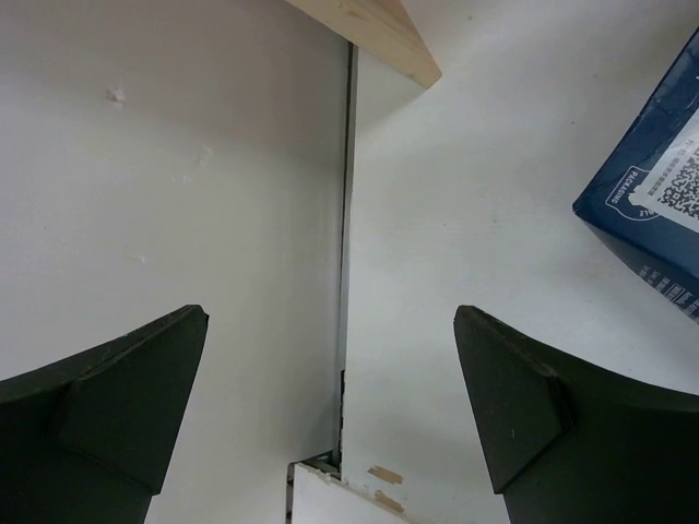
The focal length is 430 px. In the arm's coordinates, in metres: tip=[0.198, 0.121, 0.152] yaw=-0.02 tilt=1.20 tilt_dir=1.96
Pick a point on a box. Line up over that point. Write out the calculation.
Box: at (639, 204)
Going straight down, the gripper lands at: (515, 319)
Offset right in the image ≈ 0.080 m
Offset up in the image ≈ 0.036 m
Image right, in the arm's axes = (cos(yaw), sin(yaw)) = (cos(-0.02), sin(-0.02)) = (1.000, -0.020)
Image up, in the arm's axes = (-sin(yaw), cos(yaw)) = (0.020, 1.000)
Move = offset right × image right + offset up × image up = 0.080 × (1.000, -0.020) + 0.036 × (0.020, 1.000) = (0.081, 0.034) m
New position = tip + move = (0.198, 0.121) + (0.081, 0.034) = (0.279, 0.155) m
Length of the move = √(0.081² + 0.034²) = 0.088 m
Lined up already (within 0.02 m)? 0.088 ≥ 0.02, so no
